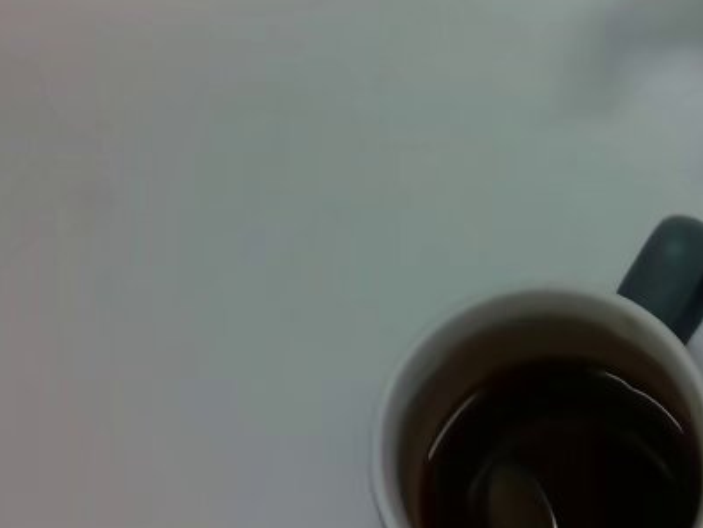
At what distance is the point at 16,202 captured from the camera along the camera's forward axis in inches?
16.26

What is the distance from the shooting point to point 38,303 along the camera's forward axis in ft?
1.296

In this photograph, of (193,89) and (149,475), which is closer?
(149,475)

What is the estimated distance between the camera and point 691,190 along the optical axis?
1.143ft

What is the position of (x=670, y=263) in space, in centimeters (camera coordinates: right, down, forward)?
(8.0, 0.0, 27.0)

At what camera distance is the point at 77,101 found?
423 millimetres

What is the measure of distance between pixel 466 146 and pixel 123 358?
0.141 m

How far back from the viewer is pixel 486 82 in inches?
14.99

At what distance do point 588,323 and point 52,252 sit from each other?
8.52 inches

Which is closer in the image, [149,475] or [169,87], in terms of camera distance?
[149,475]

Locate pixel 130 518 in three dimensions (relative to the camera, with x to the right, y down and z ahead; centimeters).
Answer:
(-7.2, 8.3, 35.8)

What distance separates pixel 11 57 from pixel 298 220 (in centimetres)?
14.8

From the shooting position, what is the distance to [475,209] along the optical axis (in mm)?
364

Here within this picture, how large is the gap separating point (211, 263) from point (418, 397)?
13.1 cm

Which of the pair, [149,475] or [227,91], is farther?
[227,91]

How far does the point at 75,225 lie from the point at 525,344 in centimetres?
19.2

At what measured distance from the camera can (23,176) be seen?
41.7 cm

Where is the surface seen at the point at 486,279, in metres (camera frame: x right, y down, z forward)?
(0.044, 0.005, 0.355)

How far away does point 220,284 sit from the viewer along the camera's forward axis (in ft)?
1.245

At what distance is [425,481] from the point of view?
0.297 metres

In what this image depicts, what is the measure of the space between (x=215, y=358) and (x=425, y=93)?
0.394 feet
